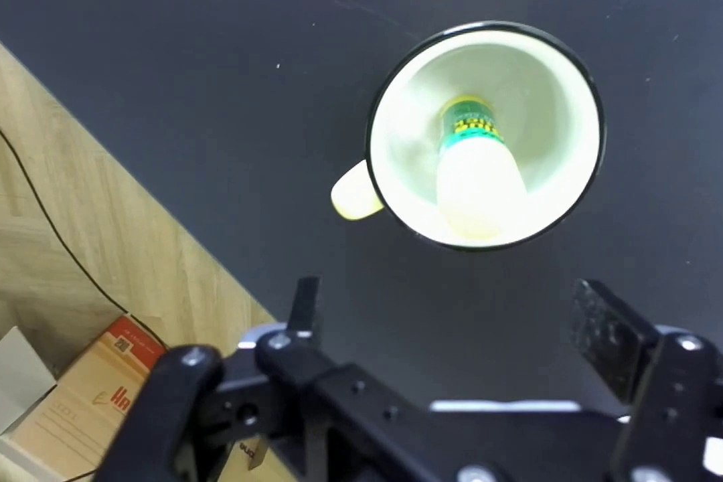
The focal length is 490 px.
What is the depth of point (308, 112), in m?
0.288
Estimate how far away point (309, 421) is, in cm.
9.5
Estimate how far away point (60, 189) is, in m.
1.188
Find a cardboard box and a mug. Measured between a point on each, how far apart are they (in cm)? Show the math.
Cardboard box: pixel (57, 430), depth ~ 104.4 cm
Mug: pixel (497, 61), depth ~ 18.8 cm
Gap across the image ~ 83.6 cm
Depth gap = 104.4 - 18.8 = 85.6 cm
Straight-line distance = sqrt(gap across the image**2 + depth gap**2) = sqrt(83.6**2 + 85.6**2) = 119.7 cm
